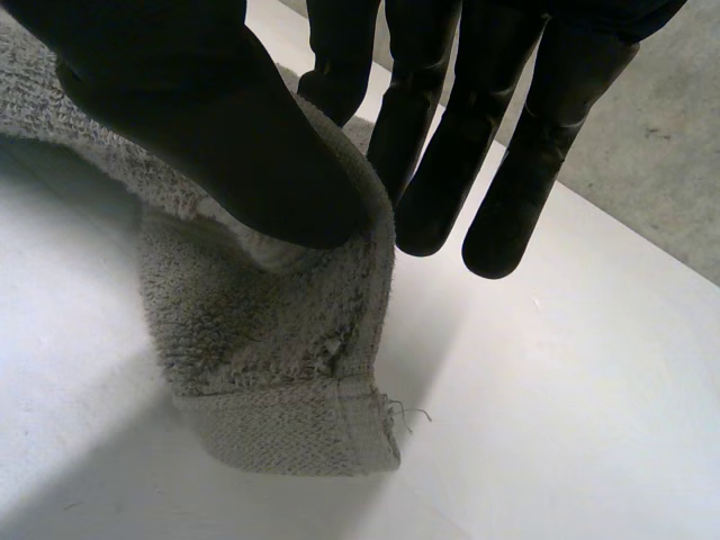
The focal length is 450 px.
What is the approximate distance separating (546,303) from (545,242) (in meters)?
0.09

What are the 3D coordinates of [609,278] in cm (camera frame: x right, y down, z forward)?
(27.6, 1.3, 48.0)

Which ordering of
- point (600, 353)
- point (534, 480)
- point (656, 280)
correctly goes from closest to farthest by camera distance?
point (534, 480) → point (600, 353) → point (656, 280)

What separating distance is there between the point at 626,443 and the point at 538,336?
0.10 metres

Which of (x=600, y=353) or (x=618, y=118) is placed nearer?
(x=600, y=353)

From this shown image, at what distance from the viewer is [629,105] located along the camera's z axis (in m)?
0.53

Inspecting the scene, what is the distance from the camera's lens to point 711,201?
531 millimetres

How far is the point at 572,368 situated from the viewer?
376mm

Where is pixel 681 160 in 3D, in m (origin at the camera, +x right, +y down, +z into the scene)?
(0.391, -0.128, 0.528)

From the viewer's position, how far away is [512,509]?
0.929 feet

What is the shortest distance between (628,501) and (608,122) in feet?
1.43

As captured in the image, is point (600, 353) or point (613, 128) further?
point (613, 128)

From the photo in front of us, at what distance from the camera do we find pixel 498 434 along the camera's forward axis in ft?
1.02

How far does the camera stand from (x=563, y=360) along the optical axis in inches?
14.89

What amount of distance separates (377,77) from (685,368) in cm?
48.4

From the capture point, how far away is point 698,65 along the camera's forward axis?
19.20 inches

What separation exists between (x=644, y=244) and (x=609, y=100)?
185 mm

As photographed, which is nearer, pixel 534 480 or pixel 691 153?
pixel 534 480

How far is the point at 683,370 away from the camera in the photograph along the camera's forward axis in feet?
1.39

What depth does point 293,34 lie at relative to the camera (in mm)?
570

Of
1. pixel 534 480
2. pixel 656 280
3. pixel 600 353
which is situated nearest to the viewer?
pixel 534 480

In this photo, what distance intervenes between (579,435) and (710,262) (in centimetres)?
37.6

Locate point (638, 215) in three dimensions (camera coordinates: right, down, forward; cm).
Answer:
(36.6, -6.6, 57.1)
